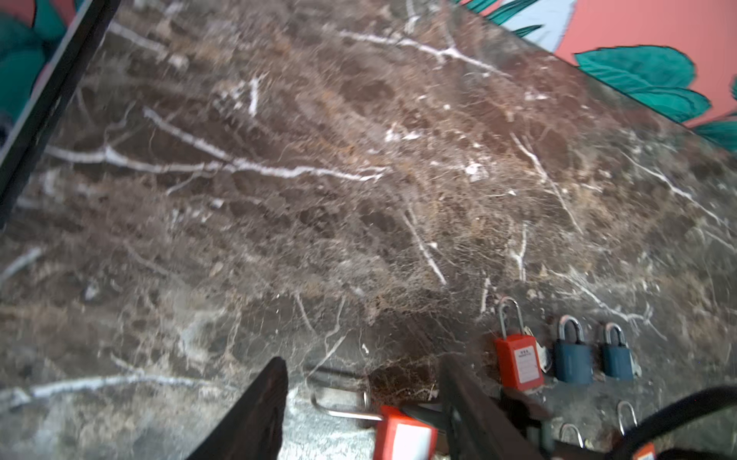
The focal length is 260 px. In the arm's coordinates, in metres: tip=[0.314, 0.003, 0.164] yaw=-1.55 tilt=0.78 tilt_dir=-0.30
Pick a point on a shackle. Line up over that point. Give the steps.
Shackle: pixel (505, 301)
Going straight down, the gripper lands at: (307, 327)
Error right in the image ≈ 0.229 m
Error up in the image ≈ 0.019 m
Image right, in the arm's axes = (cos(yaw), sin(yaw)) = (cos(-1.55), sin(-1.55)) = (0.021, -1.000)
Image up, in the arm's axes = (-sin(yaw), cos(yaw)) = (1.000, 0.021)
Move = error right × image right + error up × image up = 0.229 × (0.021, -1.000) + 0.019 × (1.000, 0.021) = (0.024, -0.229) m
New position = tip + move = (0.314, 0.003) + (0.024, -0.229) = (0.338, -0.226) m
Length of the move = √(0.024² + (-0.229)²) = 0.230 m
Already lined up (within 0.02 m)? 0.230 ≥ 0.02, so no
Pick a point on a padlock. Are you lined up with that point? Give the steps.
Padlock: pixel (520, 372)
Going straight down, the gripper lands at: (307, 327)
Error right in the image ≈ 0.218 m
Error up in the image ≈ -0.048 m
Image right, in the arm's axes = (cos(yaw), sin(yaw)) = (cos(-1.55), sin(-1.55)) = (0.021, -1.000)
Image up, in the arm's axes = (-sin(yaw), cos(yaw)) = (1.000, 0.021)
Move = error right × image right + error up × image up = 0.218 × (0.021, -1.000) + (-0.048) × (1.000, 0.021) = (-0.043, -0.219) m
New position = tip + move = (0.314, 0.003) + (-0.043, -0.219) = (0.271, -0.216) m
Length of the move = √((-0.043)² + (-0.219)²) = 0.223 m
Lined up (within 0.02 m)? 0.223 ≥ 0.02, so no
